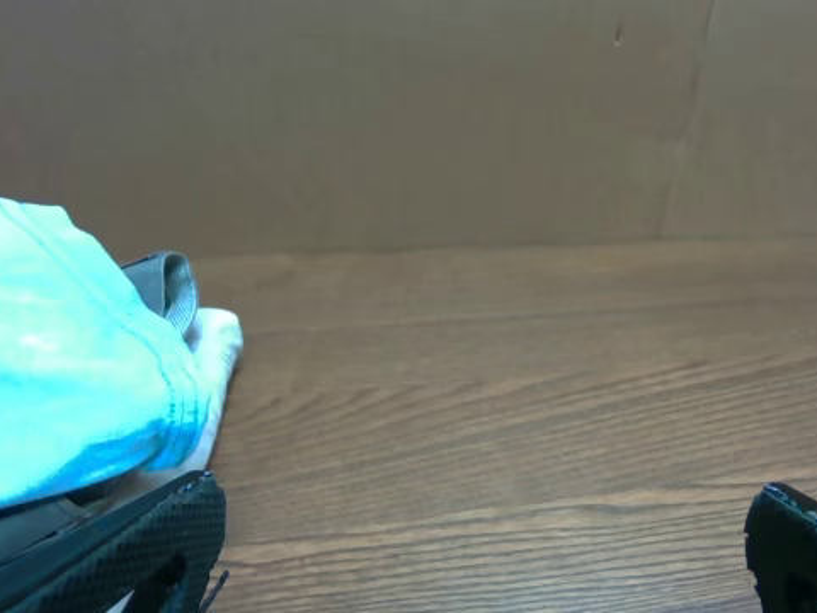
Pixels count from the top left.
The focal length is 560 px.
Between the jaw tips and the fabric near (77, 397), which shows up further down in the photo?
The jaw tips are further down in the photo.
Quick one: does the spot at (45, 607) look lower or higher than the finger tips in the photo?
In the photo, the spot at (45, 607) appears lower than the finger tips.
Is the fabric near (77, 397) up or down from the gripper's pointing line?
You'd move down.
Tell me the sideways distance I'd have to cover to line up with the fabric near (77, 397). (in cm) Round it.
15 centimeters to the left, roughly.
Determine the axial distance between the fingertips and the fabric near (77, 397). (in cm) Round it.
Close to 10 centimeters.
